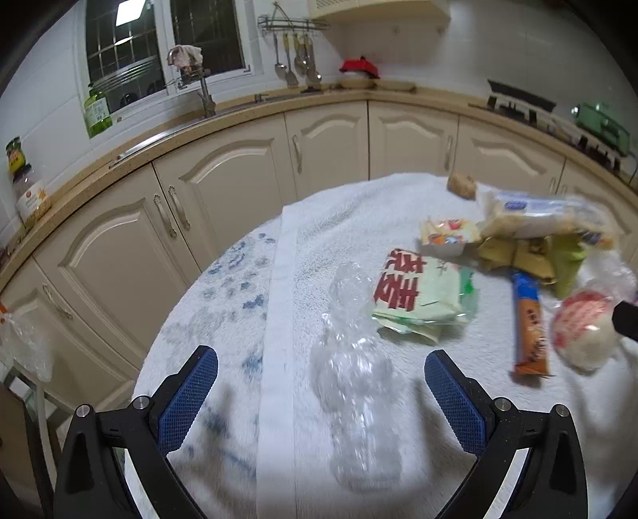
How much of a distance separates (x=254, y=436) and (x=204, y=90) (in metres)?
1.21

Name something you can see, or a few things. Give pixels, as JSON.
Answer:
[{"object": "small carton", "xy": [446, 237]}, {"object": "green-and-white wrapper", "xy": [418, 295]}, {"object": "long orange-and-blue bar wrapper", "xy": [528, 323]}, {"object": "big zip bag", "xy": [546, 217]}, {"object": "crumpled clear bottle", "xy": [353, 371]}, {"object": "clear bag", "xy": [584, 327]}]

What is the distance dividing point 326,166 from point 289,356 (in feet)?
2.96

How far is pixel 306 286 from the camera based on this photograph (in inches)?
7.55

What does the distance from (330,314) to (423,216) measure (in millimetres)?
158

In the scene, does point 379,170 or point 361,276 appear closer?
point 361,276

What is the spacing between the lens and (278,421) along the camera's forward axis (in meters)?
0.12

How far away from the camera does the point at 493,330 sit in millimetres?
142

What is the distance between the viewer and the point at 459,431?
0.07 meters

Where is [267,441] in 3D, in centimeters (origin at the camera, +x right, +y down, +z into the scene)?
(-2.7, 9.0, 11.4)

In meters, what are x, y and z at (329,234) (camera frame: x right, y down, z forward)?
(0.011, -0.040, 0.237)

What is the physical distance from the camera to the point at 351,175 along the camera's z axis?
3.367 feet

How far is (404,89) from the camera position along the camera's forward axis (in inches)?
40.65

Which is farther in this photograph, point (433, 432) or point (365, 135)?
point (365, 135)

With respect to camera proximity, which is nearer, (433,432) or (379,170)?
(433,432)

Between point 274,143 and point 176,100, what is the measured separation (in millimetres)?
647

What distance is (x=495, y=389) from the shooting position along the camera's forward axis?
0.373ft

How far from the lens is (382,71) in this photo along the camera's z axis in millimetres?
1130
